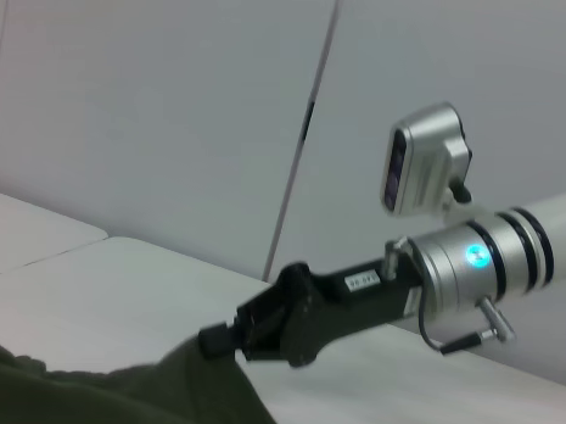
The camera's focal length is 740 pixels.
Input: How much distance separates the camera from the point at (x=39, y=413) in centimetres? A rough figure will do.
Output: 41 cm
Input: How much distance separates the camera from the point at (x=384, y=273) in centimetres? A rough figure will do.
Output: 48 cm
Input: How much distance separates the camera from the point at (x=345, y=118) in centimetres? A rough figure will do.
Output: 77 cm
Input: How much distance separates the camera from the point at (x=317, y=51) in centimetres? A rough figure will do.
Output: 76 cm
Input: How much distance separates the camera from the point at (x=189, y=297) in centimetres? A rough figure will do.
Output: 69 cm
